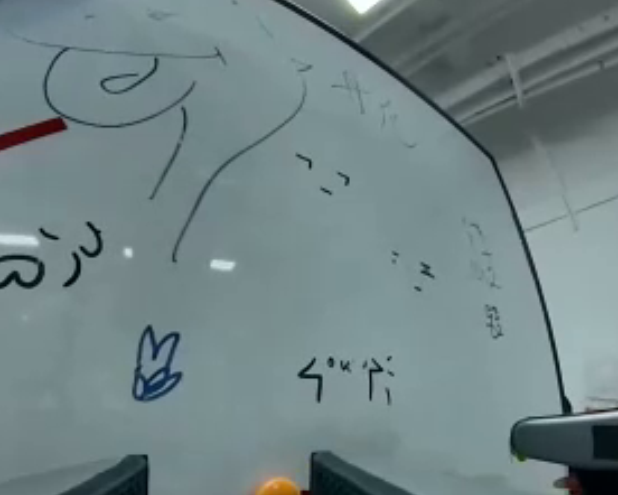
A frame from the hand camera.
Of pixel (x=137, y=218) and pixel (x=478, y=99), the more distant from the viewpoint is pixel (x=478, y=99).
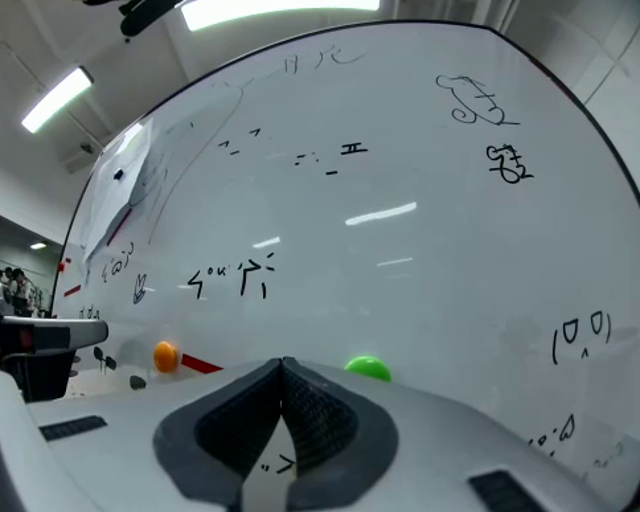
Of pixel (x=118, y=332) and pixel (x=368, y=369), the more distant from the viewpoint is pixel (x=118, y=332).
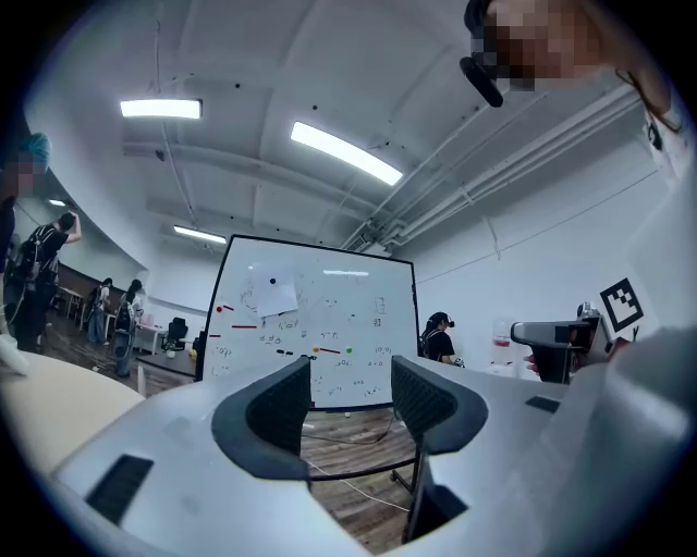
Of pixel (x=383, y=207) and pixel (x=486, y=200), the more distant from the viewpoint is pixel (x=383, y=207).
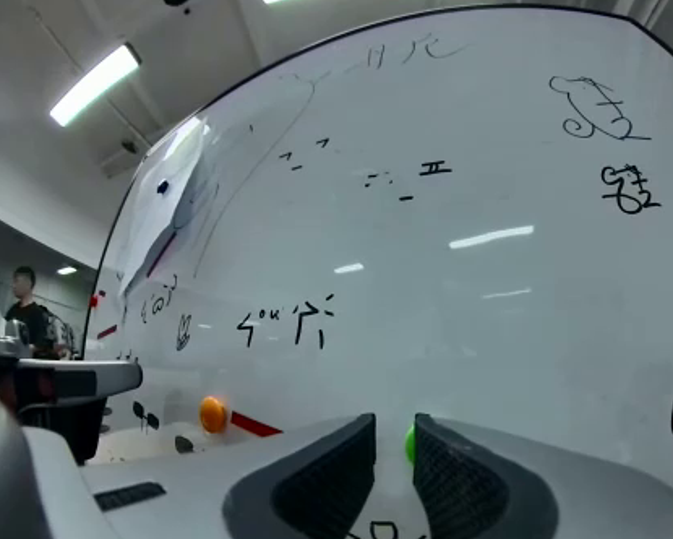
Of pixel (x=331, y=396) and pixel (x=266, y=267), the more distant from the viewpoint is pixel (x=266, y=267).
